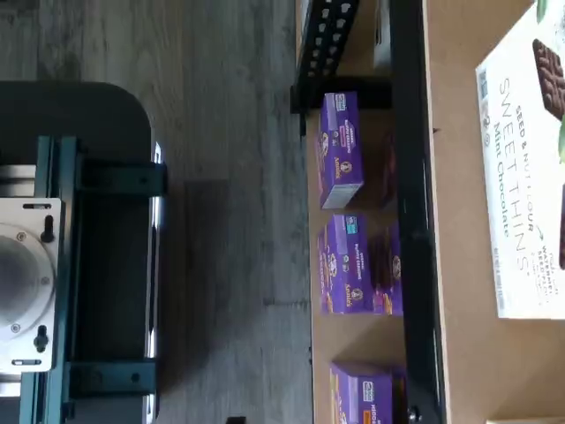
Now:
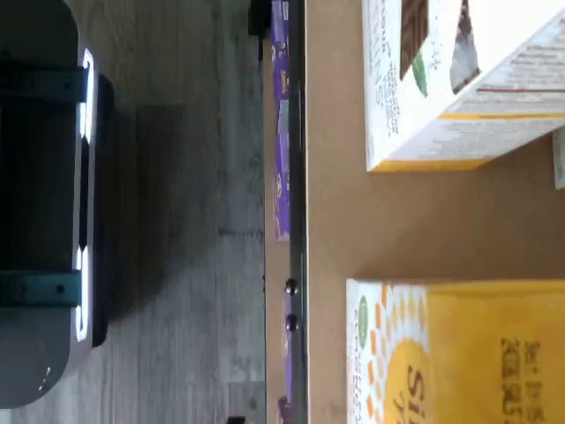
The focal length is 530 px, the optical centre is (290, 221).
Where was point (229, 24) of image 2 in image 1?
[272, 103]
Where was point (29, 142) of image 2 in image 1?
[104, 233]
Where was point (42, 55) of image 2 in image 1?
[118, 151]
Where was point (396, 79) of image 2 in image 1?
[553, 264]
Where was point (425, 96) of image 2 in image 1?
out of view
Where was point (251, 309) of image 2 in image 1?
[296, 380]
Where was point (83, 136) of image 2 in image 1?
[153, 224]
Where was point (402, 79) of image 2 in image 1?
[561, 267]
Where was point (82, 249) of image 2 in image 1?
[150, 334]
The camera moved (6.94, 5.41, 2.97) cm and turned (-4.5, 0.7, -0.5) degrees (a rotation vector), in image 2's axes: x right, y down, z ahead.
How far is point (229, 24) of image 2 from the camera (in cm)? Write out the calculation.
Match in image 1: (272, 103)
Lens distortion: small
With the camera's turn undone = (272, 103) rotated by (4.5, -0.7, 0.5) degrees = (266, 58)
Parallax in x = 266 - 229 = 37 px
Pixels from centre = 266 - 290 = -24 px
Depth = (focal length * move right - pixels from centre * move ahead) / parallax = (530 * 6.94 - (-24) * 2.97) / 37 = (3678.2 - (-71.28)) / 37 = 3749.48 / 37 = 101.3 cm
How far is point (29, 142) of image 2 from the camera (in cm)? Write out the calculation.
Match in image 1: (104, 233)
Lens distortion: small
With the camera's turn undone = (104, 233) rotated by (4.5, -0.7, 0.5) degrees = (97, 190)
Parallax in x = 97 - 29 = 68 px
Pixels from centre = 97 - 290 = -193 px
Depth = (focal length * move right - pixels from centre * move ahead) / parallax = (530 * 6.94 - (-193) * 2.97) / 68 = (3678.2 - (-573.21)) / 68 = 4251.41 / 68 = 62.5 cm
